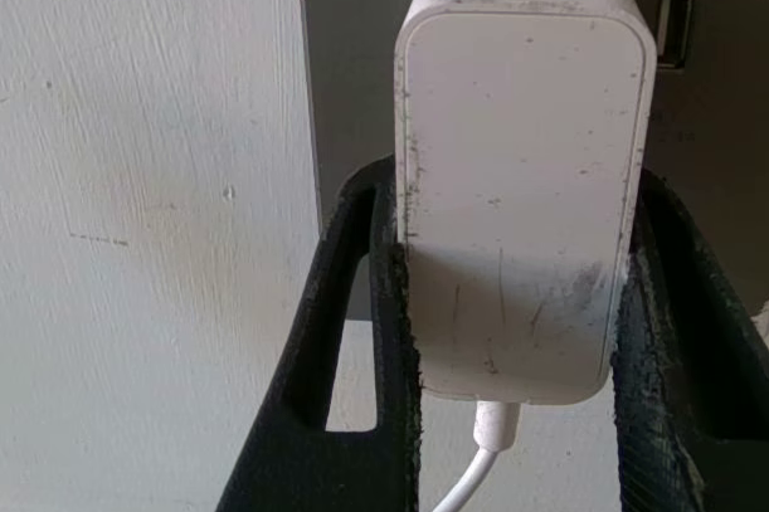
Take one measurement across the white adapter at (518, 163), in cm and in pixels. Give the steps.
True span ~ 3.1 cm
Edges: (397, 163), (641, 163)
Span in the image = 641 - 397 = 244 px
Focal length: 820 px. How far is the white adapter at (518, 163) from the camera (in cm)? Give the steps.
Distance = focal length * true span / span in the image = 820 * 3.1 / 244 = 10.4 cm
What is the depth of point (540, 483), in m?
0.20
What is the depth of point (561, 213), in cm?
10.7
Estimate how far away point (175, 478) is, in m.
0.22
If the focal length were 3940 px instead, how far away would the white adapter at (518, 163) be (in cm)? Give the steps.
Distance = focal length * true span / span in the image = 3940 * 3.1 / 244 = 50.1 cm
